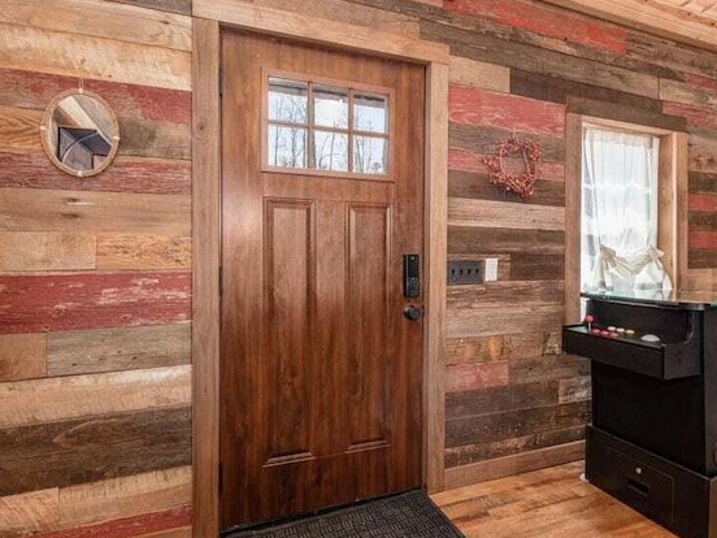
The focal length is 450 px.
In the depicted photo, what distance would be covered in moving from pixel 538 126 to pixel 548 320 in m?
1.11

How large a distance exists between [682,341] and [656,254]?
124 cm

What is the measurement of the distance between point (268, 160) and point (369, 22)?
0.83m

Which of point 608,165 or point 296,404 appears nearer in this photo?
point 296,404

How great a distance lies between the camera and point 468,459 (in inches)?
95.7

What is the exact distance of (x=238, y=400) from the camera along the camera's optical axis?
2076mm

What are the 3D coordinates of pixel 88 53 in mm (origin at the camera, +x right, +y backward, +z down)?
(-1030, -1786, -825)

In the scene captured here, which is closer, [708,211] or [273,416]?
[273,416]

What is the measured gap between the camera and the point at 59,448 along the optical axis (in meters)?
1.79

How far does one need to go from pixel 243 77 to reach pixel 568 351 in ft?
6.71

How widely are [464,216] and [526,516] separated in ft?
4.91

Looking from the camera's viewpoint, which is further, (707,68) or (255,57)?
(707,68)

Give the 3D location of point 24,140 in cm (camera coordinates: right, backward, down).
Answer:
(-122, -172, -47)

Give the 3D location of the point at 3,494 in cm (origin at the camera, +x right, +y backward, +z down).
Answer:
(-130, -173, 82)

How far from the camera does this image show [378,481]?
2313mm

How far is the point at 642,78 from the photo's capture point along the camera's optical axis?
2805mm

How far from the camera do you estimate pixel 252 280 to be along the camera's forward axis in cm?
208

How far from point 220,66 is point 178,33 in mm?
193

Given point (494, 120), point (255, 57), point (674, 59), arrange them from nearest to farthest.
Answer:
1. point (255, 57)
2. point (494, 120)
3. point (674, 59)

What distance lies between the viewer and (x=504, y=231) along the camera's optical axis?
8.14 feet

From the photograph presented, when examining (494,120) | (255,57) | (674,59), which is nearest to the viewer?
(255,57)

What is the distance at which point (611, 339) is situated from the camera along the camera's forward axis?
6.73ft

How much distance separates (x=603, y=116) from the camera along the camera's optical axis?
8.85 ft
